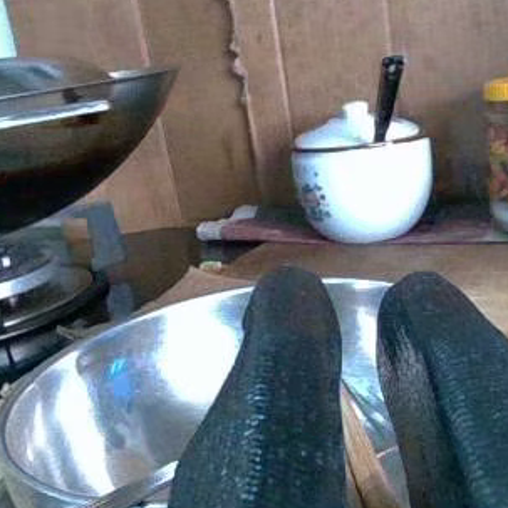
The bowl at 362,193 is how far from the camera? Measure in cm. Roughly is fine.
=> around 53 cm
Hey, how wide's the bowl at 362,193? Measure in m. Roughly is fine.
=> around 0.11 m
